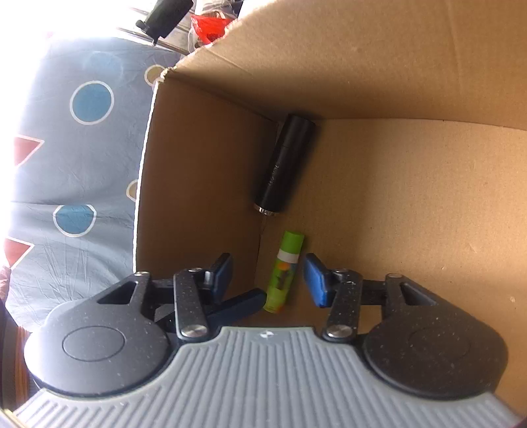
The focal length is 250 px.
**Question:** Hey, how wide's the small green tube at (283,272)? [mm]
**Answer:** approx. 17 mm

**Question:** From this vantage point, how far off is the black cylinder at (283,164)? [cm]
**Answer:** approx. 19 cm

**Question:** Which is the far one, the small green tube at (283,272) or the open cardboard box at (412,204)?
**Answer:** the small green tube

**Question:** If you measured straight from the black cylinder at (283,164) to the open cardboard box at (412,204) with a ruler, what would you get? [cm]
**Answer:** approx. 10 cm

